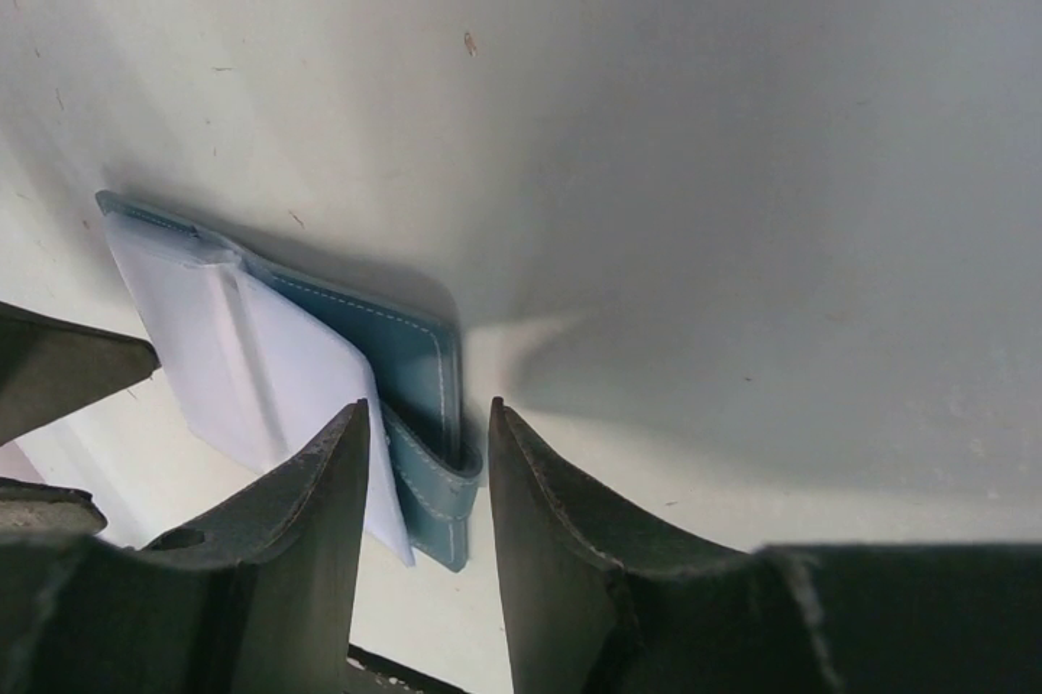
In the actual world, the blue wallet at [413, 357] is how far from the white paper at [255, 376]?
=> 0.071 metres
